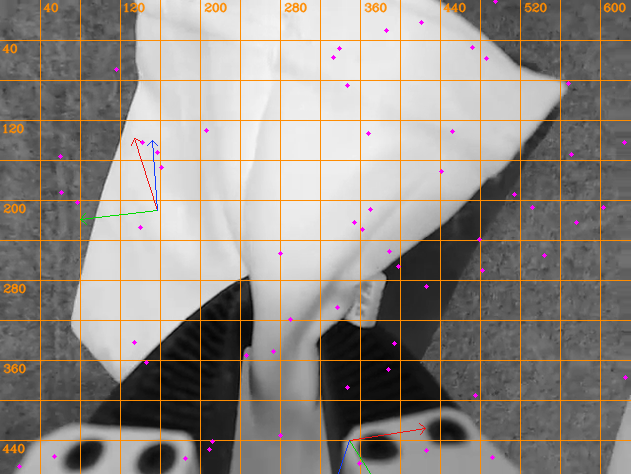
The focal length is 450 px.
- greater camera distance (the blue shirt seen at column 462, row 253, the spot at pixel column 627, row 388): spot at pixel column 627, row 388
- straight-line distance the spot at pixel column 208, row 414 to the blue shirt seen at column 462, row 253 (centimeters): 18
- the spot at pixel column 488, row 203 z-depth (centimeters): 23
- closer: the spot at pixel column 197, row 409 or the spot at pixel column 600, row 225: spot at pixel column 197, row 409
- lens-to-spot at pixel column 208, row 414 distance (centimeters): 8
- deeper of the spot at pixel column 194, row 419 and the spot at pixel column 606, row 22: spot at pixel column 606, row 22
